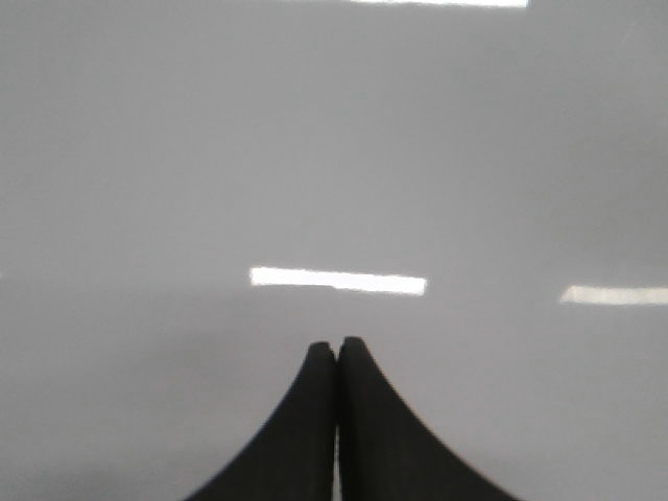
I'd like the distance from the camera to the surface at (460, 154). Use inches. Depth: 8.1 inches.
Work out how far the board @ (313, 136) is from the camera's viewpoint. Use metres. About 0.202 metres.
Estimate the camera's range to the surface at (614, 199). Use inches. The camera is 8.2 inches from the surface at (614, 199).
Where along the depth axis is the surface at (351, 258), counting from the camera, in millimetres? I'd estimate 198 millimetres.
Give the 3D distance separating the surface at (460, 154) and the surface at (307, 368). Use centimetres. Roughly 13.4 centimetres.
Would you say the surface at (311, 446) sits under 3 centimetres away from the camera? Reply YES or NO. NO
